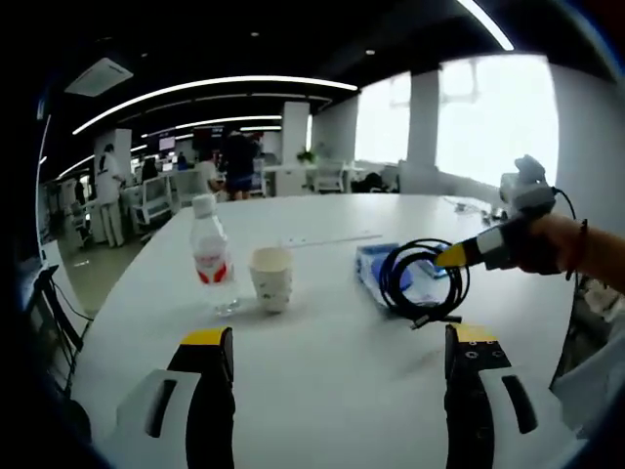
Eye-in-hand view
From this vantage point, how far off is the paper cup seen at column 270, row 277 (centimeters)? roughly 25.8 centimeters
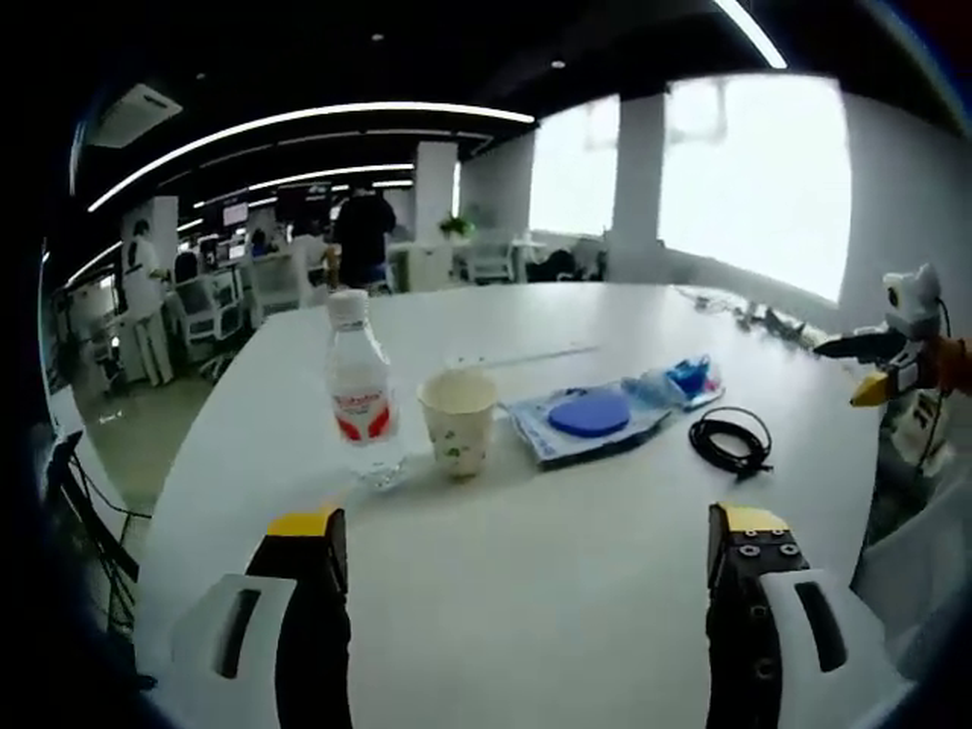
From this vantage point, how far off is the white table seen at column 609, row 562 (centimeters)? roughly 21.3 centimeters
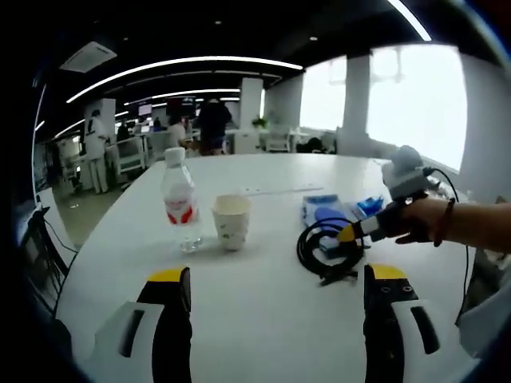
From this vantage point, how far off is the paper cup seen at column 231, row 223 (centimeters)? roughly 25.2 centimeters
